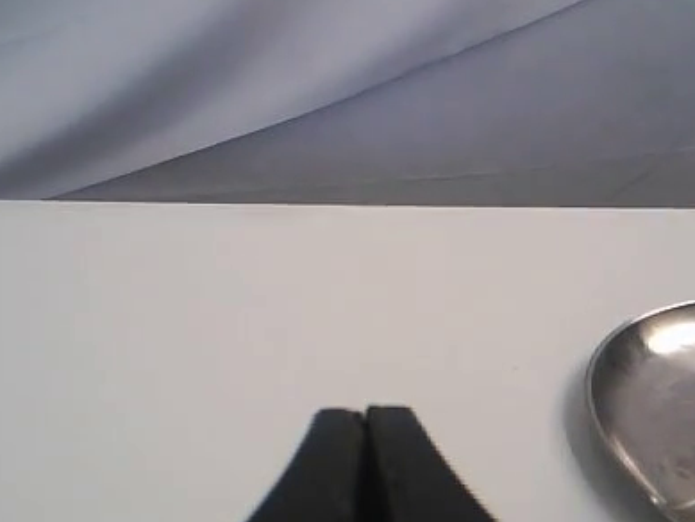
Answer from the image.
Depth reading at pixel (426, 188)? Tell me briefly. Somewhere near 42.0 in.
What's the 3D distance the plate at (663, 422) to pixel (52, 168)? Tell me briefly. Approximately 32.1 in.
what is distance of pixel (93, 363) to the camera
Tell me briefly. Depth: 19.4 in.
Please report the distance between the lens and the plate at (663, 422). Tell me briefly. About 17.5 in from the camera.
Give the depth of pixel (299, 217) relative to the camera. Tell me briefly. 26.1 in from the camera.
